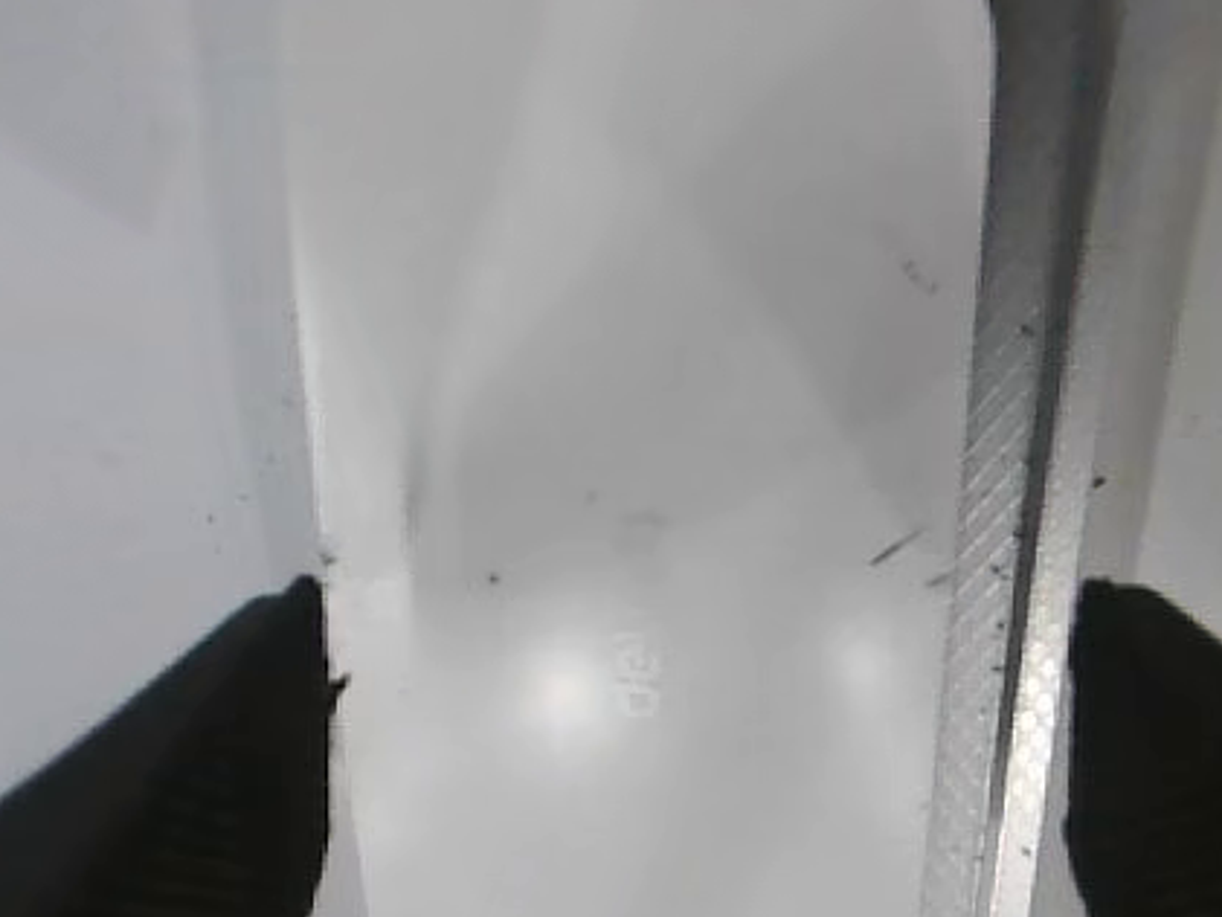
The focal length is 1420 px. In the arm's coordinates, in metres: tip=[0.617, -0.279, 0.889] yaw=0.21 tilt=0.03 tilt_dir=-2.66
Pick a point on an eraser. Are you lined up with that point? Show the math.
Eraser: at (642, 529)
Spot straight below the gripper: (693, 581)
Gap right in the image ≈ -0.005 m
Gap up in the image ≈ 0.006 m
Image right, in the arm's axes = (cos(yaw), sin(yaw)) = (cos(0.21), sin(0.21)) = (0.978, 0.208)
Image up, in the arm's axes = (-sin(yaw), cos(yaw)) = (-0.208, 0.978)
Move = gap right × image right + gap up × image up = -0.005 × (0.978, 0.208) + 0.006 × (-0.208, 0.978) = (-0.006, 0.005) m
New position = tip + move = (0.617, -0.279) + (-0.006, 0.005) = (0.611, -0.274) m
Distance to move = √((-0.006)² + 0.005²) = 0.008 m
Lined up (within 0.02 m)? 0.008 < 0.02, so yes
